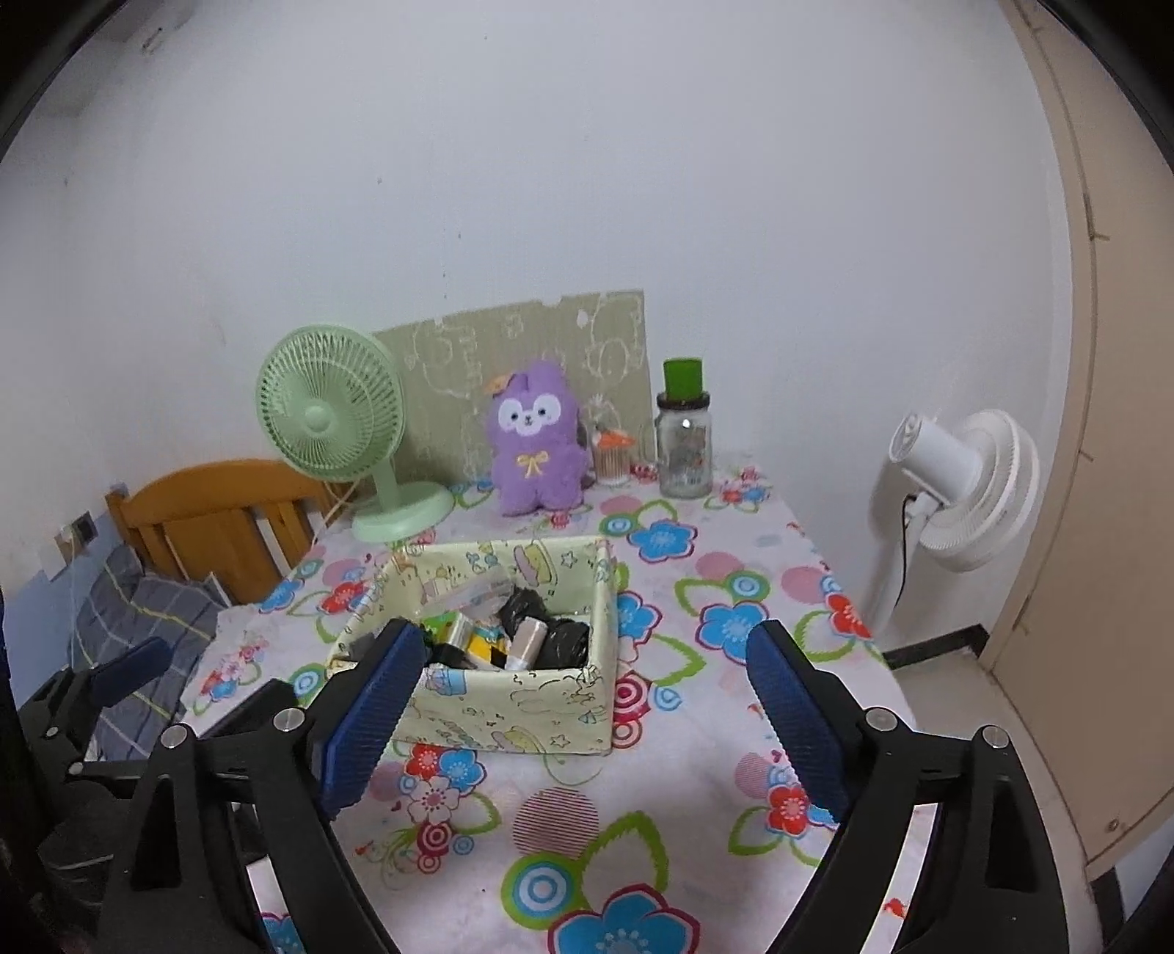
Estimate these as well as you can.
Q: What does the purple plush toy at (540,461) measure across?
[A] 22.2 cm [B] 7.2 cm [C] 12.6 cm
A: [C]
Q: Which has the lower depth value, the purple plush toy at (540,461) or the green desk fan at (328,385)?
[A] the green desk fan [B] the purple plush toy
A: [A]
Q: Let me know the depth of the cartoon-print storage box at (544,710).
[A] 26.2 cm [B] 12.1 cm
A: [A]
